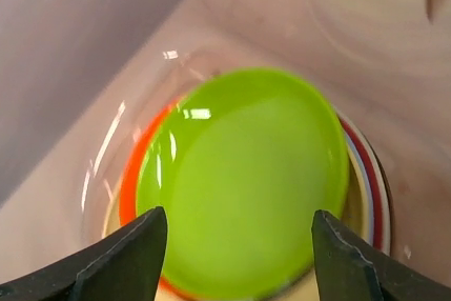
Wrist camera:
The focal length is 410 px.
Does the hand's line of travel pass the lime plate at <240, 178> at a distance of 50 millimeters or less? No
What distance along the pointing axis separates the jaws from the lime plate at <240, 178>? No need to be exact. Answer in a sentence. The fingertips would come level with the lime plate at <240, 178> after a forward move of 8 centimeters.
